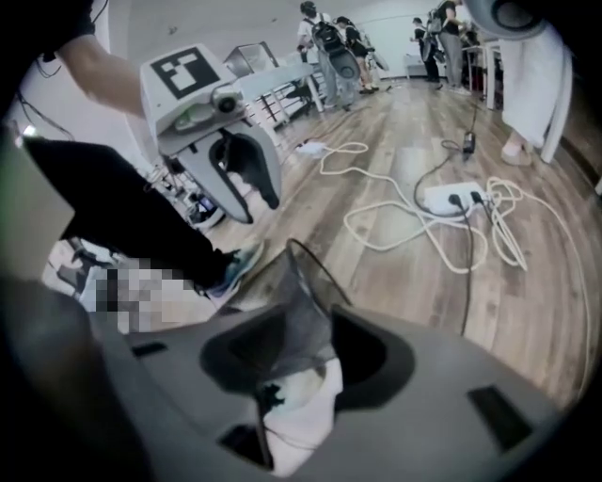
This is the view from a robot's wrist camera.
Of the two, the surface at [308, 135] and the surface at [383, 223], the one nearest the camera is the surface at [383, 223].
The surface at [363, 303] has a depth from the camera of 0.30 m.
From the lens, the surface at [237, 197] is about 0.13 m away.
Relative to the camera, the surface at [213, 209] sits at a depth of 0.92 m.
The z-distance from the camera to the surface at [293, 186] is 0.71 m.
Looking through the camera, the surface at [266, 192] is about 0.15 m away.
